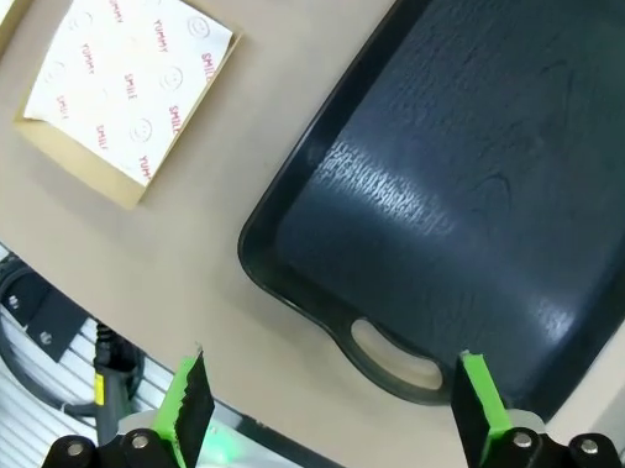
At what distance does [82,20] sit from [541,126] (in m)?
0.346

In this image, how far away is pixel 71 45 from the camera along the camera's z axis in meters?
0.278

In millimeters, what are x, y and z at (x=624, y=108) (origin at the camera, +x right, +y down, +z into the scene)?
(251, -104, 291)

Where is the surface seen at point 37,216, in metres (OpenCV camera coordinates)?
(-0.224, -0.015, 0.318)

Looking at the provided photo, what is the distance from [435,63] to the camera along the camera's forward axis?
29.0 cm

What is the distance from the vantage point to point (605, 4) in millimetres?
278

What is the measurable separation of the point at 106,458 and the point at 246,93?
0.263 metres

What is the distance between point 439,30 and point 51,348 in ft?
1.781

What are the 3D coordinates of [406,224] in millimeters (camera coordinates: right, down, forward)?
(66, -7, 309)

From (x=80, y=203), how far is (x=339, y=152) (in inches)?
7.88

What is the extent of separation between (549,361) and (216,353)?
270 mm

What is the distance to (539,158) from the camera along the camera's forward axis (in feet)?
0.982

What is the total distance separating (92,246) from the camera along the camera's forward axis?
321mm

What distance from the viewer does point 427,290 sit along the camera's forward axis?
317mm

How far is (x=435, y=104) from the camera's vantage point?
11.61 inches

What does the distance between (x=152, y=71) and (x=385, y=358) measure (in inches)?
10.76

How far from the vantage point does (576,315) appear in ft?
1.047

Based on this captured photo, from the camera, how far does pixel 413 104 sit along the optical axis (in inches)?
11.63
